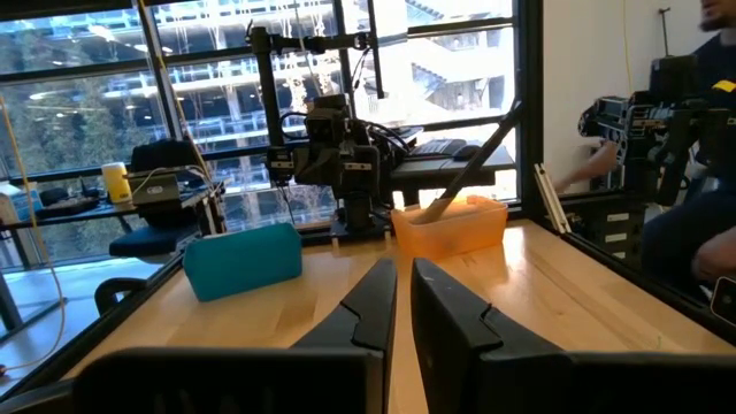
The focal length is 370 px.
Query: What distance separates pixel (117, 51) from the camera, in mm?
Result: 2937 millimetres.
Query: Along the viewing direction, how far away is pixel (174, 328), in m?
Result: 0.525 metres.
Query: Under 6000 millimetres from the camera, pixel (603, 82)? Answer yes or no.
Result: Yes.
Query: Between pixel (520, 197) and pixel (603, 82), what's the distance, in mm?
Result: 2672 millimetres.
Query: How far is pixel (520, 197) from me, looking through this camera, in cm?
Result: 80.8 centimetres.
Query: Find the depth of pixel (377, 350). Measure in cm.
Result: 5.7 centimetres.
